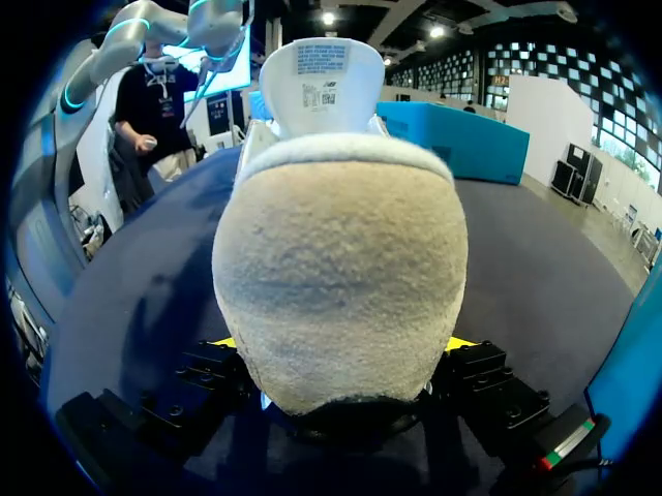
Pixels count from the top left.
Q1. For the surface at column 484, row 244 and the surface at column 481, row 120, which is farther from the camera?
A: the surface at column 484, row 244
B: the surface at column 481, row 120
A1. B

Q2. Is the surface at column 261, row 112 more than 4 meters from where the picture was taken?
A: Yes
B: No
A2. B

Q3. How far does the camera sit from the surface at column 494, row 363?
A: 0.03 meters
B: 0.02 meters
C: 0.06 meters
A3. C

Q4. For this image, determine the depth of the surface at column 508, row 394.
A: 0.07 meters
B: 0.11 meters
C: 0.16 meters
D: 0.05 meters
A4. D

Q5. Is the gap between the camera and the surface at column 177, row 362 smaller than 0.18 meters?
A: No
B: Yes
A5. B

